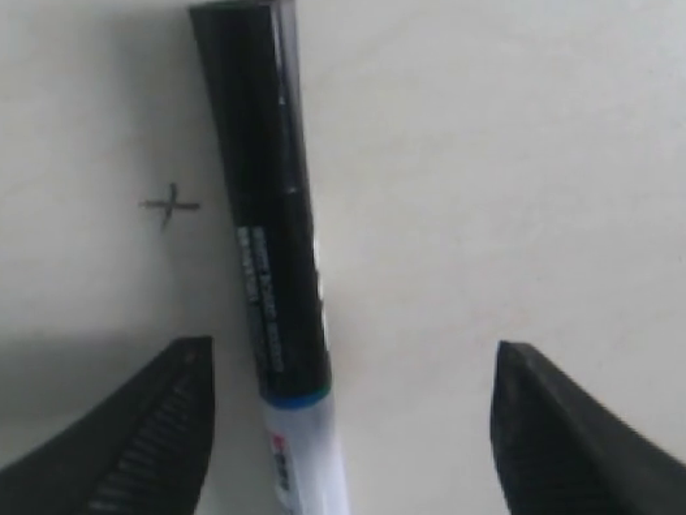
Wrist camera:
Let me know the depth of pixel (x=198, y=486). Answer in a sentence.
From where the picture was taken, pixel (x=198, y=486) is about 11.3 centimeters away.

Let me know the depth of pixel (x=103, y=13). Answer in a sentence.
From where the picture was taken, pixel (x=103, y=13) is about 10.6 centimeters away.

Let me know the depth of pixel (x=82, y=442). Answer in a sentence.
From where the picture was taken, pixel (x=82, y=442) is about 8.2 centimeters away.

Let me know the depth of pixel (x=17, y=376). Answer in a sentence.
From where the picture was taken, pixel (x=17, y=376) is about 12.9 centimeters away.

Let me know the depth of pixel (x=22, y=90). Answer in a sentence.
From where the picture was taken, pixel (x=22, y=90) is about 10.8 centimeters away.

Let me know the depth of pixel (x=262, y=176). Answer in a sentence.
From where the picture was taken, pixel (x=262, y=176) is about 11.0 centimeters away.

